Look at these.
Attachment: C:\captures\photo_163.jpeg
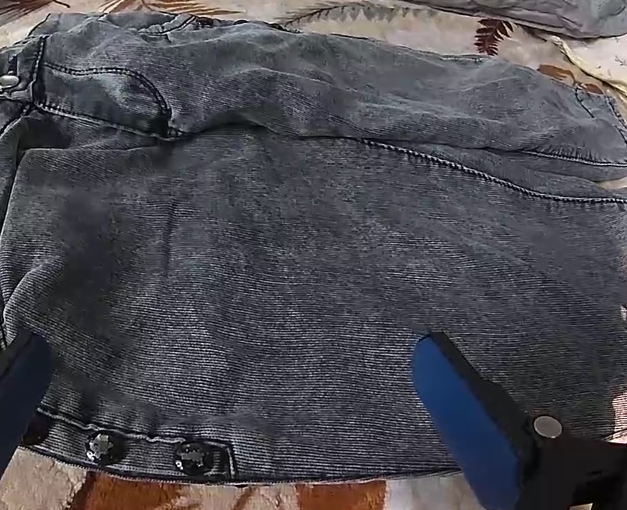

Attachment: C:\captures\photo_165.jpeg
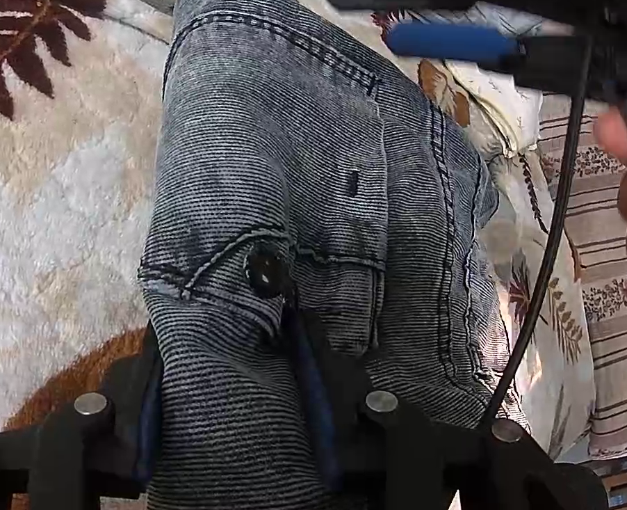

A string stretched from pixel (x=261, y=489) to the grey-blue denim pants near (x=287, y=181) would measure 3.3 inches.
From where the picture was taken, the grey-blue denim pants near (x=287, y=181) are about 4.9 inches away.
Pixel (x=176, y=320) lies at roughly 3.9 inches from the camera.
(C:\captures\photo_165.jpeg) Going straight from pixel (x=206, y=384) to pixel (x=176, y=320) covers 0.7 inches.
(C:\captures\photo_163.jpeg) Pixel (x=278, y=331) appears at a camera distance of 7.0 inches.
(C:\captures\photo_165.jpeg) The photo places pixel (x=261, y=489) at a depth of 3.3 inches.
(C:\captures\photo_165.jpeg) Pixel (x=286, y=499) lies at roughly 3.3 inches from the camera.
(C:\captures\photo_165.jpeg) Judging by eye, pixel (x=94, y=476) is 2.4 inches from the camera.
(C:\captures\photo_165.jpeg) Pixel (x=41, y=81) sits 4.8 inches from the camera.
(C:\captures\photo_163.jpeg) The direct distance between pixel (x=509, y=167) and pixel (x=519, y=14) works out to 13.3 inches.
